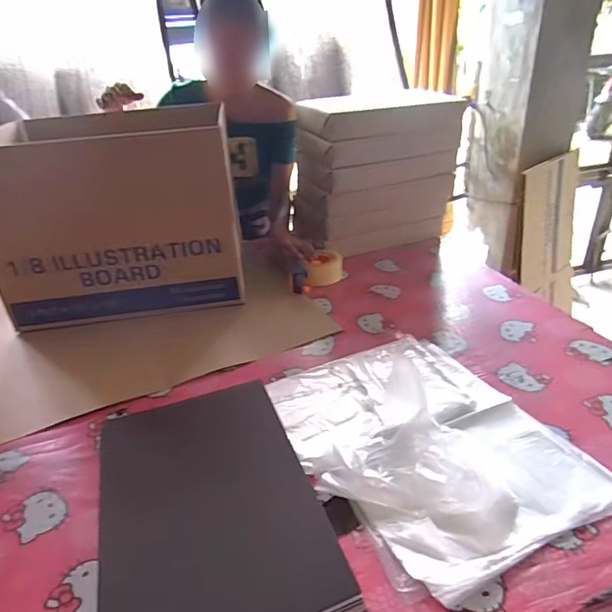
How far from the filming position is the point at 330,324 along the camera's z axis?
1036 millimetres

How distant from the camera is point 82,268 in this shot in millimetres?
1031

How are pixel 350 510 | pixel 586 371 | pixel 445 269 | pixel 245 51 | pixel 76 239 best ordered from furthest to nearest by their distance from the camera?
pixel 445 269, pixel 245 51, pixel 76 239, pixel 586 371, pixel 350 510

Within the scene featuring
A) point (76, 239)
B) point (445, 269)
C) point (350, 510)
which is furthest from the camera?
point (445, 269)

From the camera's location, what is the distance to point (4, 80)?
1715mm

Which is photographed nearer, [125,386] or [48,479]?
[48,479]

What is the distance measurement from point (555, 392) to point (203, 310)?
0.73 meters

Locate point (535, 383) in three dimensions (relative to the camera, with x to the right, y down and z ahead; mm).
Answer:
(395, 134, 814)

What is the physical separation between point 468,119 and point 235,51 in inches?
55.27

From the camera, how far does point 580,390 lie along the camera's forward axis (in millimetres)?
803

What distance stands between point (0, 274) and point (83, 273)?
16.0cm

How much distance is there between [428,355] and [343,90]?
5.494ft

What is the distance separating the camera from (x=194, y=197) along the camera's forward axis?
1021 millimetres

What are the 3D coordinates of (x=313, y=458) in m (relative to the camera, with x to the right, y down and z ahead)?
(0.010, 0.220, 0.683)

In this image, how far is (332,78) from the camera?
2136 millimetres

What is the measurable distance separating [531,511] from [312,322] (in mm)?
569

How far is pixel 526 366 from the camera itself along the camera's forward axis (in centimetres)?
89.2

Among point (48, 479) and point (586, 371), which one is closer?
point (48, 479)

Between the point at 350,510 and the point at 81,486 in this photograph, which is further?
the point at 81,486

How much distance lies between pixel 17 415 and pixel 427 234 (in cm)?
107.9

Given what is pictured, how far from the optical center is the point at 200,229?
3.432 feet

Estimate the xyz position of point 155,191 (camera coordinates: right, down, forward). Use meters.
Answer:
(-0.323, -0.246, 1.014)

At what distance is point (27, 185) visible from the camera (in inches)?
37.79
